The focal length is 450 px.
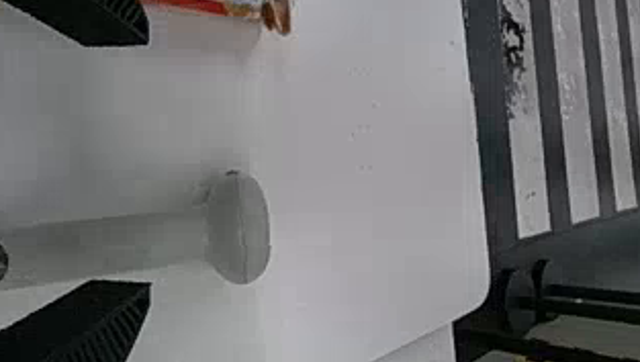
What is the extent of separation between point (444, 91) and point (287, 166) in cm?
25.4

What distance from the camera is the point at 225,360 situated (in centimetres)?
31.2

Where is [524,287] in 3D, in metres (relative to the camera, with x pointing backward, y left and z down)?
(-2.193, -0.994, 0.517)

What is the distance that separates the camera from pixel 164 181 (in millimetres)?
288

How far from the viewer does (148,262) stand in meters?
0.266

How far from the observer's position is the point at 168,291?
0.286 metres

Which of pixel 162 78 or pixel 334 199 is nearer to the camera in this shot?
pixel 162 78

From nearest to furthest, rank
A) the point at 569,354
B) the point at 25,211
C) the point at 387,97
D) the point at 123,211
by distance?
the point at 25,211, the point at 123,211, the point at 387,97, the point at 569,354

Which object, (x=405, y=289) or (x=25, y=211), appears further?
(x=405, y=289)

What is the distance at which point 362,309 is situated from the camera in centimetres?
40.6

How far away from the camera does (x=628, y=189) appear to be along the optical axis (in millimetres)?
3661

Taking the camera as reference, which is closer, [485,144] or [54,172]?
[54,172]

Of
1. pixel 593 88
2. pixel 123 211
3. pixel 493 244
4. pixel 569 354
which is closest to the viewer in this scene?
pixel 123 211

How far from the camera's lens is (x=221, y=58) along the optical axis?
12.65 inches

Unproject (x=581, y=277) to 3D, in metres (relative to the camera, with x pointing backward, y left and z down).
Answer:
(-2.823, -1.642, 0.602)

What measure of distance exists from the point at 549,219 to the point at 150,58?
268.5 cm

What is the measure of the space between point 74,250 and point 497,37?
2.430 m

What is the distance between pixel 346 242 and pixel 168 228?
6.72 inches

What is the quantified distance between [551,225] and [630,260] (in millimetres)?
1527

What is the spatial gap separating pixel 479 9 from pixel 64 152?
229.4 centimetres

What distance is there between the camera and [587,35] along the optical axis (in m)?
3.238

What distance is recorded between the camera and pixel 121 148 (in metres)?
0.271

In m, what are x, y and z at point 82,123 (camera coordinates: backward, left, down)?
(-0.256, 0.139, -0.034)
